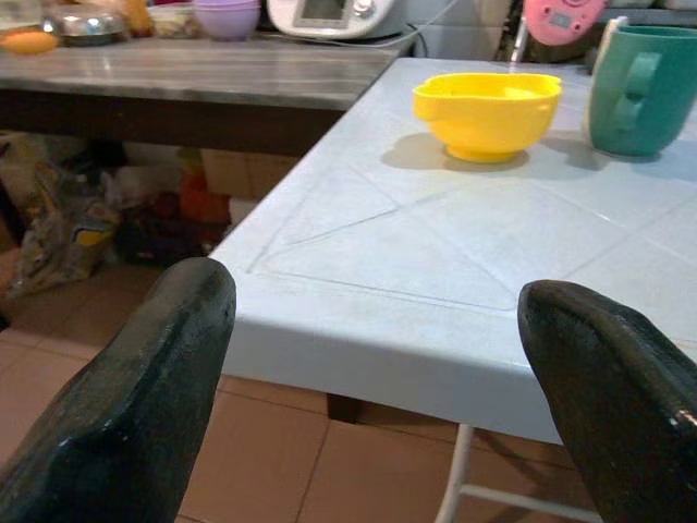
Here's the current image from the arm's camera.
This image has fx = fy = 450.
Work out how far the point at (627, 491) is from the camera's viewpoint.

I'd estimate 2.6 inches.

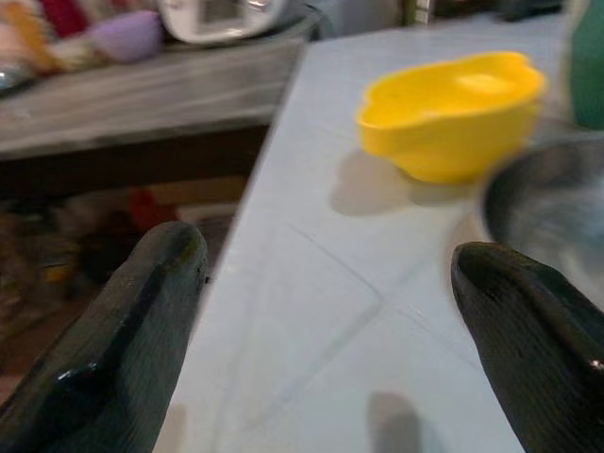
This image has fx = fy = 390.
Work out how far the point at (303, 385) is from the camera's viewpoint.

I'd estimate 6.0 inches.

